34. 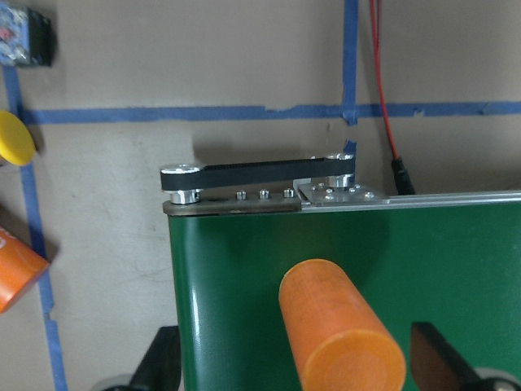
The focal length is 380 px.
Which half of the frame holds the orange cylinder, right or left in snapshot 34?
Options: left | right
right
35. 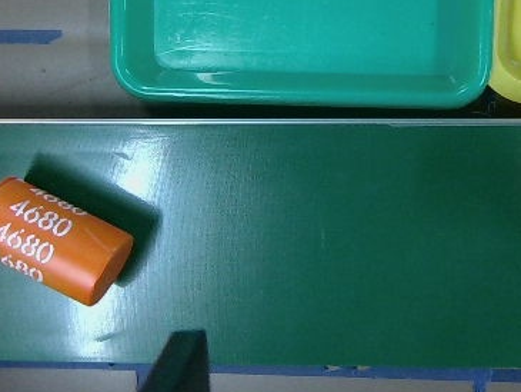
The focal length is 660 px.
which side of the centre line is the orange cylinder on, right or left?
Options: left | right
left
